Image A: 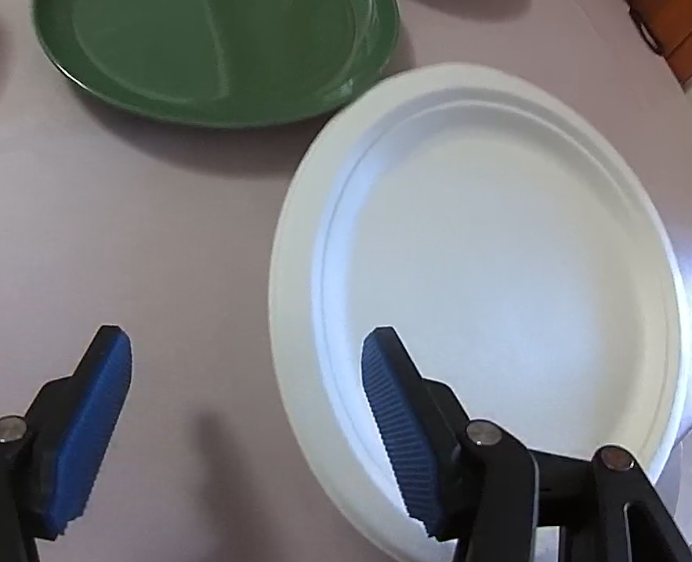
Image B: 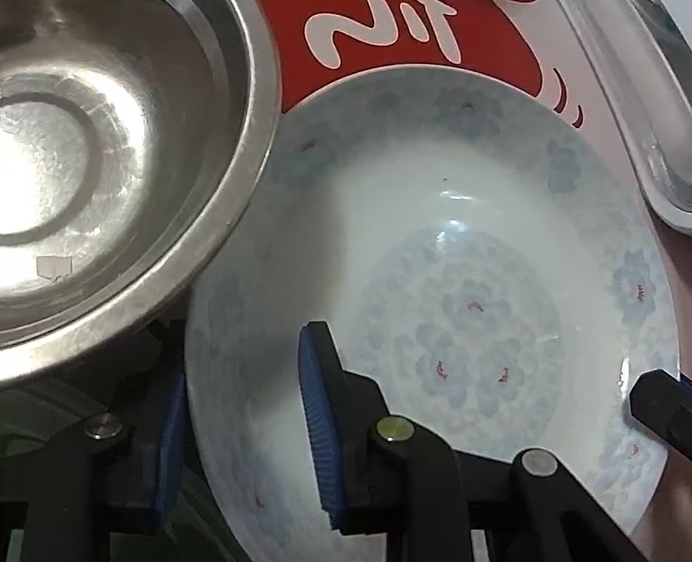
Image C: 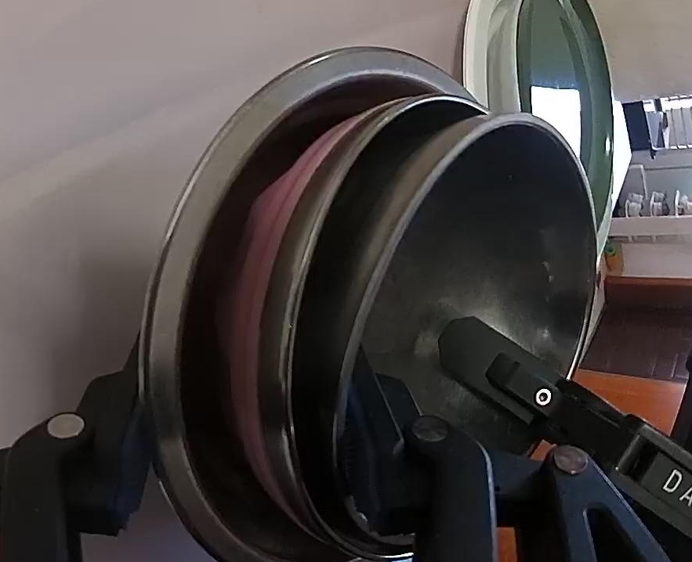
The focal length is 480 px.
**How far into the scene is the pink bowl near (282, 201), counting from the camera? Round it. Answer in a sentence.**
The camera sees the pink bowl near (282, 201) at a depth of 9 cm.

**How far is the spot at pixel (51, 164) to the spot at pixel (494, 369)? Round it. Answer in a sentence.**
The real-world distance between the spot at pixel (51, 164) and the spot at pixel (494, 369) is approximately 14 cm.

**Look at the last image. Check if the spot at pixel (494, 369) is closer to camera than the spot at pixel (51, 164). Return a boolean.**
false

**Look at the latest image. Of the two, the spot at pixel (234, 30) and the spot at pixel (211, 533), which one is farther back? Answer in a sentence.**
Of the spot at pixel (234, 30) and the spot at pixel (211, 533), the one farther from the camera is the spot at pixel (234, 30).

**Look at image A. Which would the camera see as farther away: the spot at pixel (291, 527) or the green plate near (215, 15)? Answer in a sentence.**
Between the spot at pixel (291, 527) and the green plate near (215, 15), the greater distance from the camera belongs to the green plate near (215, 15).

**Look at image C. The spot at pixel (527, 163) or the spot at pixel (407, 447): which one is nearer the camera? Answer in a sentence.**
Looking at the spot at pixel (527, 163) and the spot at pixel (407, 447), what sits nearer the lens is the spot at pixel (407, 447).

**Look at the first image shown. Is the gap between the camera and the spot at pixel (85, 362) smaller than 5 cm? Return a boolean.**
false

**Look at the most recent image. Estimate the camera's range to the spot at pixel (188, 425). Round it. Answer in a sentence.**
Measured from the camera, the spot at pixel (188, 425) is 9 cm away.

